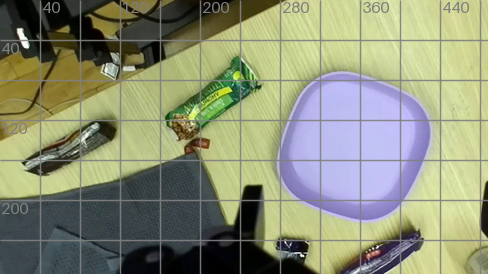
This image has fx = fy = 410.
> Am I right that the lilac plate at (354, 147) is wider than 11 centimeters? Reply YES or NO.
YES
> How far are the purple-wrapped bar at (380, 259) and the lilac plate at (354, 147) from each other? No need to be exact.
16 centimeters
